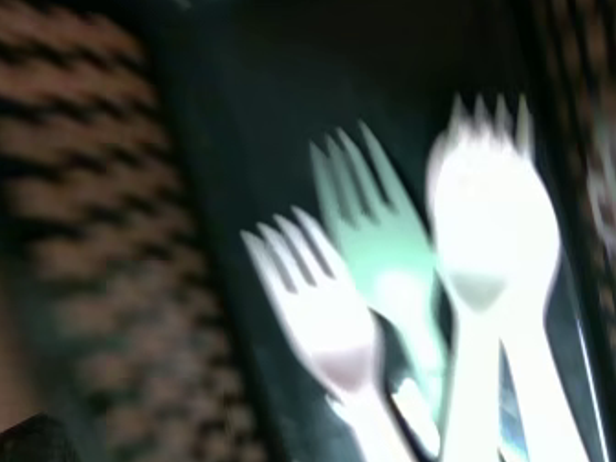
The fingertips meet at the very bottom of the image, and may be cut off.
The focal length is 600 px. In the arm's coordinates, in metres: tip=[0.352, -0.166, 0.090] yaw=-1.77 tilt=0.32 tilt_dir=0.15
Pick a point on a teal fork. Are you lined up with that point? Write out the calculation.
Teal fork: at (374, 228)
Going straight down, the gripper lands at: (375, 303)
Offset right in the picture ~ -0.001 m
Offset up in the picture ~ 0.024 m
Picture right, in the arm's axes = (cos(yaw), sin(yaw)) = (cos(-1.77), sin(-1.77)) = (-0.198, -0.980)
Picture up, in the arm's axes = (-sin(yaw), cos(yaw)) = (0.980, -0.198)
Move = offset right * picture right + offset up * picture up = -0.001 * (-0.198, -0.980) + 0.024 * (0.980, -0.198) = (0.024, -0.004) m
Goal = tip + move = (0.352, -0.166) + (0.024, -0.004) = (0.376, -0.170) m
Length of the move = sqrt(0.024**2 + (-0.004)**2) = 0.024 m
Lined up (within 0.02 m)? 0.024 >= 0.02, so no
